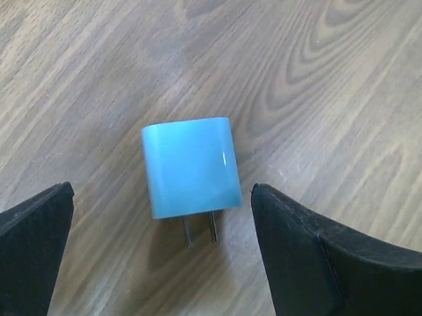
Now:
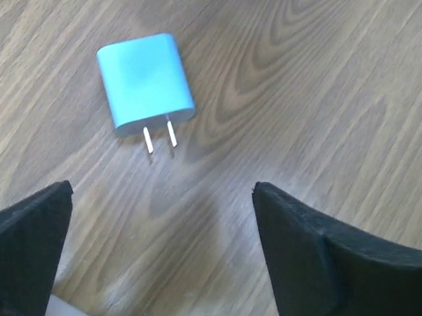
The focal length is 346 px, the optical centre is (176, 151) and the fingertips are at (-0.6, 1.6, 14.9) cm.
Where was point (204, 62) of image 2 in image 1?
[215, 100]
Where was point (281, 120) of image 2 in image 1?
[293, 166]
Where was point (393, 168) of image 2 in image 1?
[405, 223]
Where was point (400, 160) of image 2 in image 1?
[413, 215]
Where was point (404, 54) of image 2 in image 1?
out of view
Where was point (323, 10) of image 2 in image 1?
[342, 48]
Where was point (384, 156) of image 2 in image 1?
[397, 210]
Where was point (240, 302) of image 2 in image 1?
out of view
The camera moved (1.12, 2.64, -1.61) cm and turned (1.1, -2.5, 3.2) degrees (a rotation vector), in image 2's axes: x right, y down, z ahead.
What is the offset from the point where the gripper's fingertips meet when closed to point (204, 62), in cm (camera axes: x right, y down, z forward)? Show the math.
Same point in image 1: (215, 100)
Lens distortion: small
Corrected for the turn = (215, 100) rotated by (-1.1, 2.5, -3.2) degrees = (228, 104)
Disparity in y = 104 − 62 = 42 px
Pixels from centre = 104 − 151 = -47 px
Depth = (focal length × move down − pixels from centre × move ahead) / disparity = (346 × 2.64 − (-47) × (-1.61)) / 42 = (913.44 − 75.67) / 42 = 837.77 / 42 = 19.9 cm
Right of the camera = (x − centre x) × depth / focal length = (204 − 176) × 19.9 / 346 = 1.6 cm
Down from the camera = (y − centre y) × depth / focal length = (62 − 151) × 19.9 / 346 = -5.1 cm
From the fingertips = (right, down, depth) − fingertips = (1.6, -5.1, 19.9) − (-0.6, 1.6, 14.9) = (2.2, -6.7, 5.0) cm
Would the fingertips close on that exact spot? no
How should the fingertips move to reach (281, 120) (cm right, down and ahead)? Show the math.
Same point in image 1: (293, 166)
Lens distortion: small
Corrected for the turn = (293, 166) rotated by (-1.1, 2.5, -3.2) degrees = (311, 166)
Disparity in y = 166 − 120 = 46 px
Pixels from centre = 166 − 151 = 15 px
Depth = (focal length × move down − pixels from centre × move ahead) / disparity = (346 × 2.64 − 15 × (-1.61)) / 46 = (913.44 − (-24.15)) / 46 = 937.59 / 46 = 20.4 cm
Right of the camera = (x − centre x) × depth / focal length = (281 − 176) × 20.4 / 346 = 6.2 cm
Down from the camera = (y − centre y) × depth / focal length = (120 − 151) × 20.4 / 346 = -1.8 cm
From the fingertips = (right, down, depth) − fingertips = (6.2, -1.8, 20.4) − (-0.6, 1.6, 14.9) = (6.8, -3.4, 5.5) cm
Would the fingertips close on that exact spot? no
